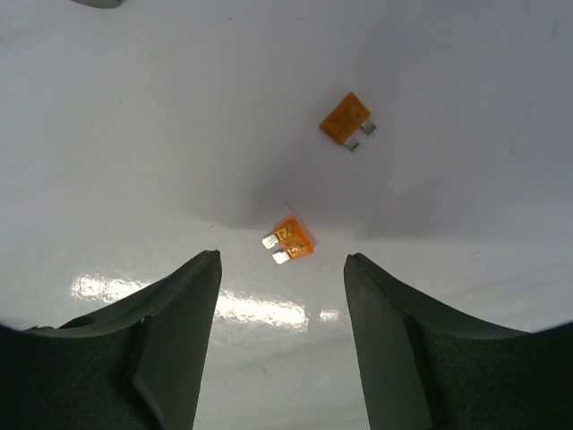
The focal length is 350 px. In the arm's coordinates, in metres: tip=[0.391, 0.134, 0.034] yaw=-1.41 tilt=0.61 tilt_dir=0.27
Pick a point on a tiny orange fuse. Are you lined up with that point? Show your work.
Tiny orange fuse: at (289, 235)
Spot straight below the gripper: (280, 244)
Error right in the image ≈ 0.004 m
Error up in the image ≈ 0.005 m
Image right, in the arm's axes = (cos(yaw), sin(yaw)) = (cos(-1.41), sin(-1.41)) = (0.160, -0.987)
Image up, in the arm's axes = (-sin(yaw), cos(yaw)) = (0.987, 0.160)
Move = error right × image right + error up × image up = 0.004 × (0.160, -0.987) + 0.005 × (0.987, 0.160) = (0.006, -0.003) m
Goal = tip + move = (0.391, 0.134) + (0.006, -0.003) = (0.397, 0.131) m
Distance to move = √(0.006² + (-0.003)²) = 0.007 m
Lined up (within 0.02 m)? 0.007 < 0.02, so yes
